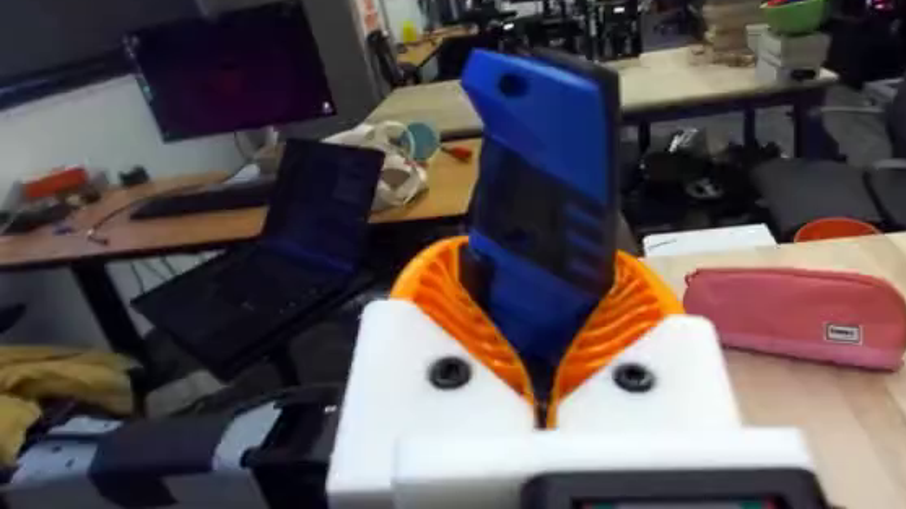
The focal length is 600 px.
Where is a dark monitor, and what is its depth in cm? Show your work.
Pixel: (228, 70)
Edges: (217, 14), (239, 131)
Apparent size = √((239 − 217)² + (131 − 14)²) = 119 px
Physical size ≈ 32.4 cm
Distance = focal length × physical size / apparent size = 600 × 32.4 / 119 = 163.4 cm
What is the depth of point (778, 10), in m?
2.09
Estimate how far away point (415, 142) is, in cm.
163.9
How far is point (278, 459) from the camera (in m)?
0.36
